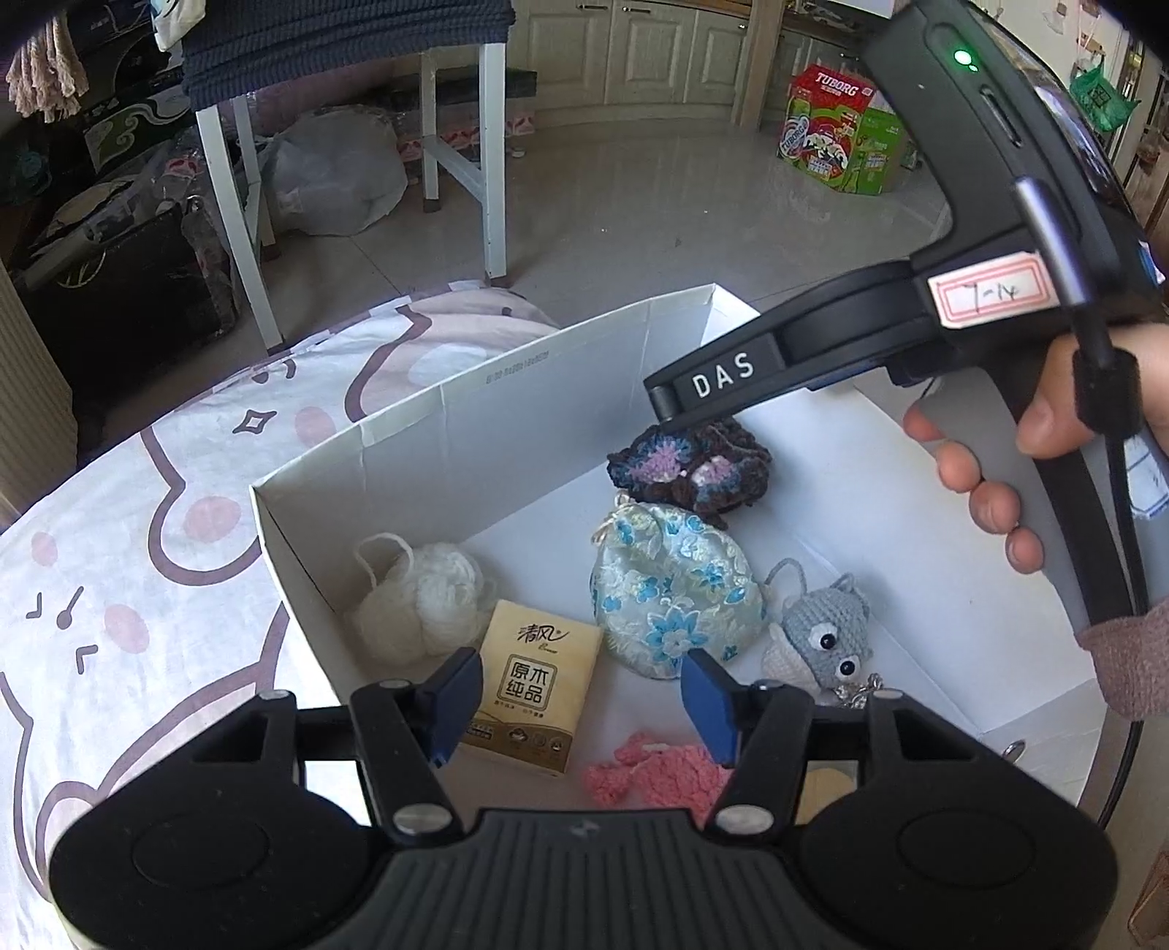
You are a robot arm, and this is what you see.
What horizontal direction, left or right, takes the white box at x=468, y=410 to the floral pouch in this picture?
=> right
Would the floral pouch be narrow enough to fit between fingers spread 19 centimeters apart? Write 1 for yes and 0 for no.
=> 1
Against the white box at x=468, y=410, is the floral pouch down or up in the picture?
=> down
